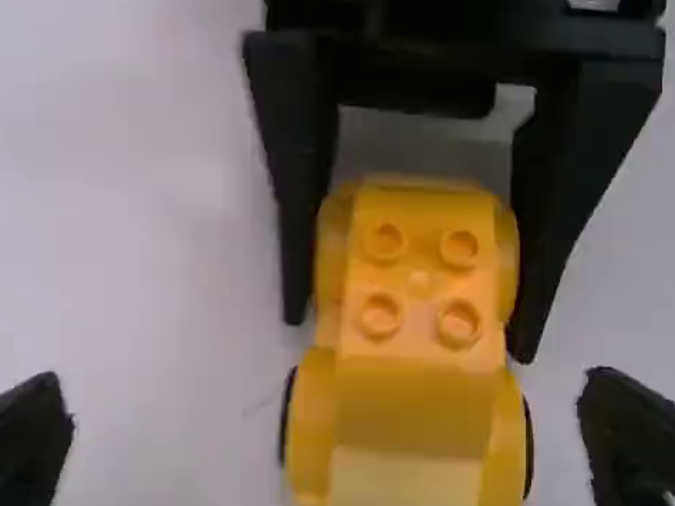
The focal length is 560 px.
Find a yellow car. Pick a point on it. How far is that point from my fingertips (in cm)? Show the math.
Where the fingertips would meet: pixel (324, 401), depth ≈ 9.5 cm
Yellow car: pixel (422, 344), depth ≈ 12.3 cm
Ahead = object depth − fingertip depth = 12.3 − 9.5 = 2.8 cm
Right of the fingertips ≈ 2.2 cm
Down from the fingertips ≈ -0.2 cm
Straight-line distance = √(ahead² + right² + down²) = √(2.8² + 2.2² + (-0.2)²) = 3.6 cm
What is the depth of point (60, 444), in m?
0.094
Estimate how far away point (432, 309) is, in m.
0.127
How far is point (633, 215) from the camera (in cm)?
19.5
